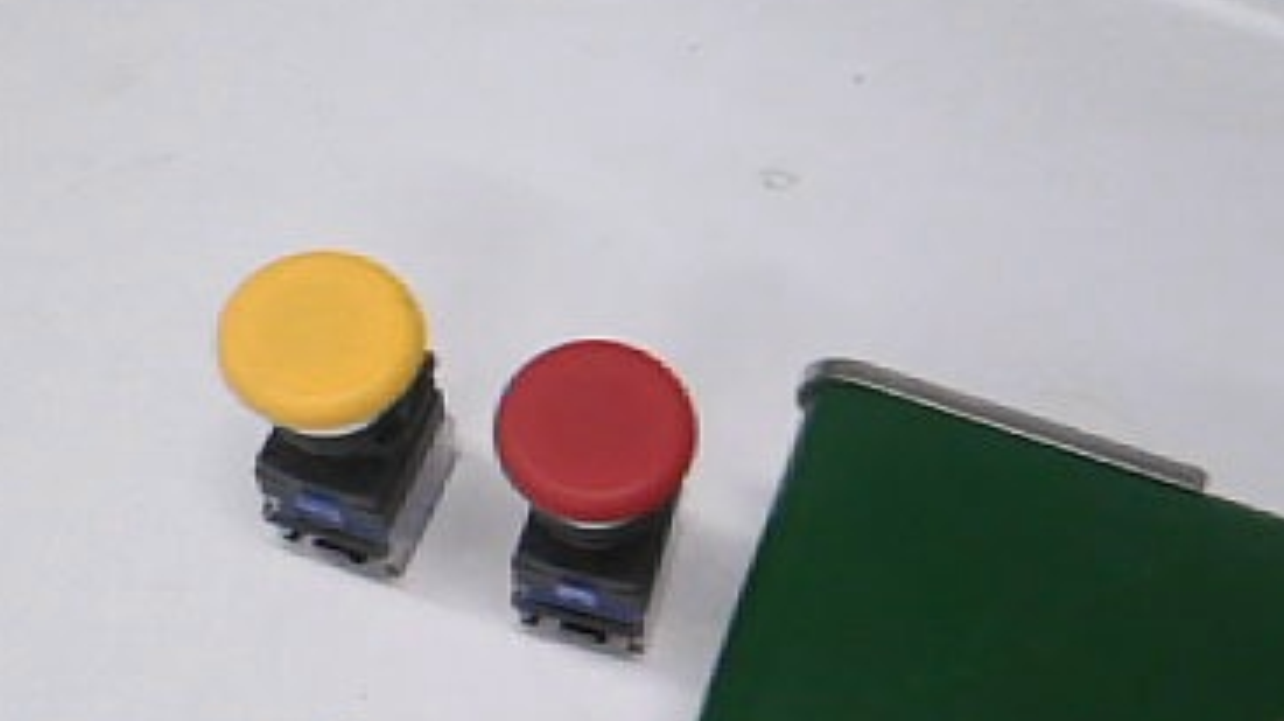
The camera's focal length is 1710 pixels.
Q1. Is the red button located at column 593, row 421 narrow enough for gripper fingers that max out at 2 centimeters? True or false?
A1. False.

Q2. the spot where the yellow button located at column 320, row 341 is: what camera-relative move (left/right, up/down, forward/back) gets the red button located at column 593, row 421 there? I need it in cm. Count right and up and forward as positive.
A2. (-5.2, 1.5, 0.2)

Q3. If the fingers spread to 2 centimeters, is the yellow button located at column 320, row 341 too wide for them? True or false?
A3. True.

